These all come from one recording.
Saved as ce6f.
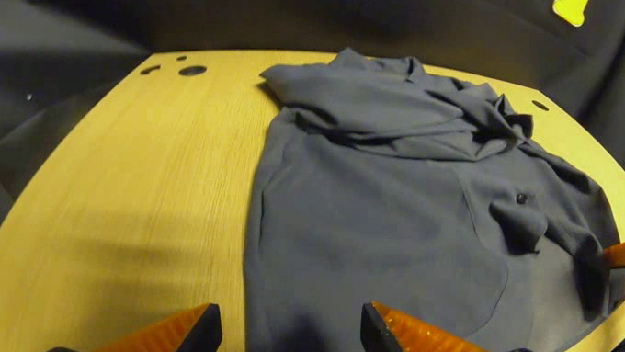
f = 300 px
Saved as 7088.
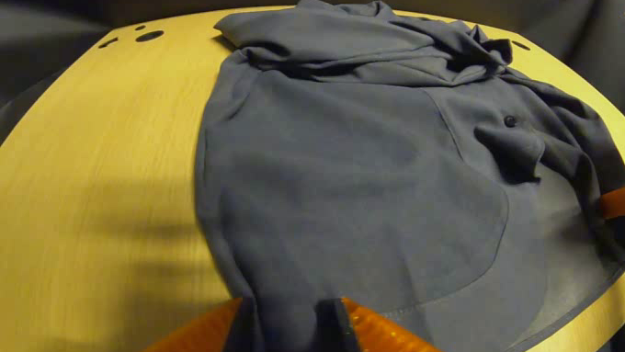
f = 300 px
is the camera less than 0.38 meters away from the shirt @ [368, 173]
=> yes
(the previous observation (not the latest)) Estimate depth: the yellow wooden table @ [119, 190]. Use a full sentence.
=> The yellow wooden table @ [119, 190] sits 0.252 meters from the camera.
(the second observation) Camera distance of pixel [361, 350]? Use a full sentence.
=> Seen from the camera, pixel [361, 350] lies at a depth of 0.086 meters.
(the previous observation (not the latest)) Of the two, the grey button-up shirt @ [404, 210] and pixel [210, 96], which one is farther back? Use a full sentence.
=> When the grey button-up shirt @ [404, 210] and pixel [210, 96] are compared by camera distance, the farther is pixel [210, 96].
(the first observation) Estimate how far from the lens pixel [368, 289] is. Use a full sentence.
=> Measured from the camera, pixel [368, 289] is 0.202 meters away.
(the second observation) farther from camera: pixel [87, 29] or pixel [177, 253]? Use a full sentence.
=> Checking pixel [87, 29] against pixel [177, 253], the farther from the camera turns out to be pixel [87, 29].
